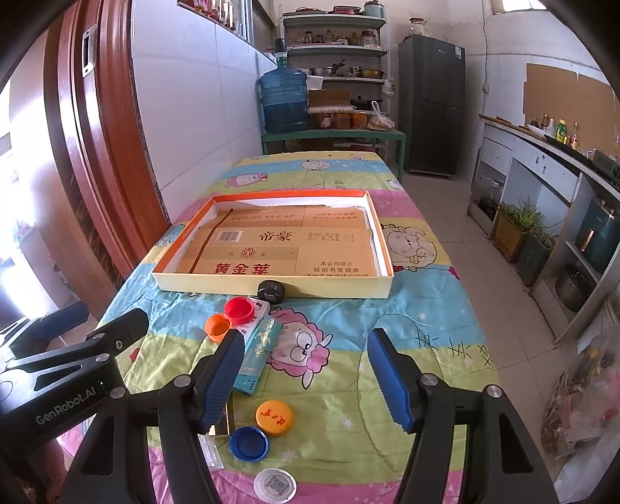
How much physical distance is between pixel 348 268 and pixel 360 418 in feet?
0.594

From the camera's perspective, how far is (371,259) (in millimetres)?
307

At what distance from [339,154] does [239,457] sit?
819mm

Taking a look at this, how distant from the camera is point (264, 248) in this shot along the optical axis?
1.092 ft

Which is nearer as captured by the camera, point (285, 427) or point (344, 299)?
point (285, 427)

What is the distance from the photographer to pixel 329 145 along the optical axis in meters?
1.826

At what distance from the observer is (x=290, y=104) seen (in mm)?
1077

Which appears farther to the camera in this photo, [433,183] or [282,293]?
[433,183]

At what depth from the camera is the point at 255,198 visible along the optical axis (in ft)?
1.409

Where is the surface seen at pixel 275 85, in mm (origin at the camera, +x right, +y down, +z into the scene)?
(-175, -992, 980)

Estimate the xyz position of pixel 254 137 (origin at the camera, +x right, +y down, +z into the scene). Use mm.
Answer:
(-264, -655, 1012)

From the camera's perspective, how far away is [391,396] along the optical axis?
0.259 ft

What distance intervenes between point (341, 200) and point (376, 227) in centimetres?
11.4

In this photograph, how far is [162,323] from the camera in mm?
243

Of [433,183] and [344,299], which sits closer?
[344,299]

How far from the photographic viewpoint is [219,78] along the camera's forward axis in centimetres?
56.7

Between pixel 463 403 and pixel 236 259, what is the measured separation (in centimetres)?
30.9

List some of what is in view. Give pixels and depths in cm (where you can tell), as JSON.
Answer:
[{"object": "red cap", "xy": [239, 309], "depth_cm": 23.6}, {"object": "shallow cardboard tray", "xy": [323, 287], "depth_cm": 25.2}, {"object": "blue cap", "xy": [249, 443], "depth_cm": 14.8}, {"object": "printed code", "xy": [274, 485]}, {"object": "orange cap", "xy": [217, 327], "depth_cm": 23.3}, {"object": "orange-yellow cap", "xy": [274, 417], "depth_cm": 15.8}]
